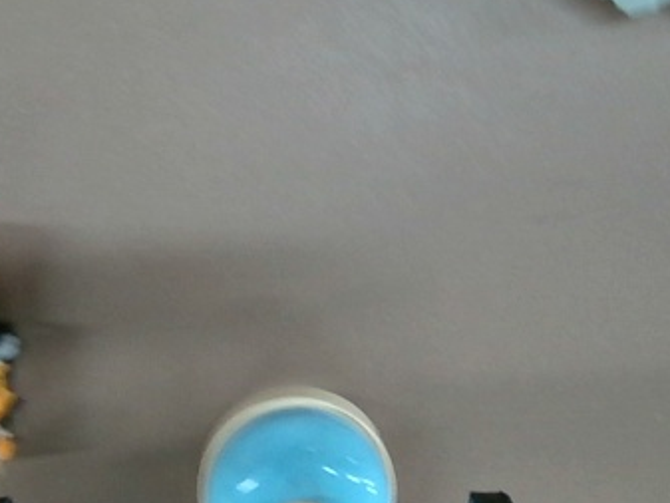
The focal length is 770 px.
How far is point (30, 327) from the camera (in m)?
0.254
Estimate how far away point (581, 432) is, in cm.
26.5
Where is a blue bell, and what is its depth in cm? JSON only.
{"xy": [295, 492], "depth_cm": 22.6}
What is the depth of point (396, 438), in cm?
26.3
